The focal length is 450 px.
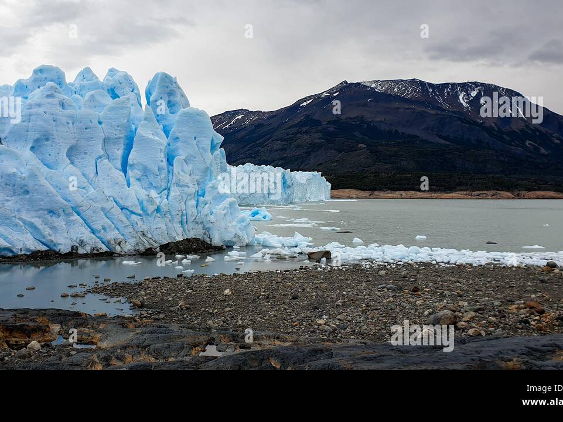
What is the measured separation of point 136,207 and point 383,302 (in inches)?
412

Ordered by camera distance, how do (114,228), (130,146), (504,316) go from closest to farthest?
(504,316)
(114,228)
(130,146)

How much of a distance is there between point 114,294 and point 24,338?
432 cm

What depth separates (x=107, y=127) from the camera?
17.8m

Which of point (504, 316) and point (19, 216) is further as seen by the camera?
point (19, 216)

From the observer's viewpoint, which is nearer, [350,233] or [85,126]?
[85,126]

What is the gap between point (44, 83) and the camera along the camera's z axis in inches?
765

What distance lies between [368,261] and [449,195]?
6516cm

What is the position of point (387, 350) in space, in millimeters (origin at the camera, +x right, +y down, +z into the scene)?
(1094, 1449, 4774)

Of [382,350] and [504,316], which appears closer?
[382,350]

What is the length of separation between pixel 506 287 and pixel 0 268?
14.0 m

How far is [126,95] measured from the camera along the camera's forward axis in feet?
62.7

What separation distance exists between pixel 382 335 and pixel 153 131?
14757 mm

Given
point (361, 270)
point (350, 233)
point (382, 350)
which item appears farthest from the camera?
point (350, 233)

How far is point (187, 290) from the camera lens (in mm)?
10670

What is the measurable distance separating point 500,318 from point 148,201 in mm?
12371

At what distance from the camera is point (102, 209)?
1566 cm

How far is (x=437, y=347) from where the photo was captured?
490cm

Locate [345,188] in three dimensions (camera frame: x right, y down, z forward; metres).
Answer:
(11.19, -4.01, 80.07)

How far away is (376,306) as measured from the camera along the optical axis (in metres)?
8.88

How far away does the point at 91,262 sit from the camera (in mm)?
14515

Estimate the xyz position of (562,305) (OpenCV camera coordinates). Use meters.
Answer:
(5.34, 1.80, 9.02)

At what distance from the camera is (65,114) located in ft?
54.6
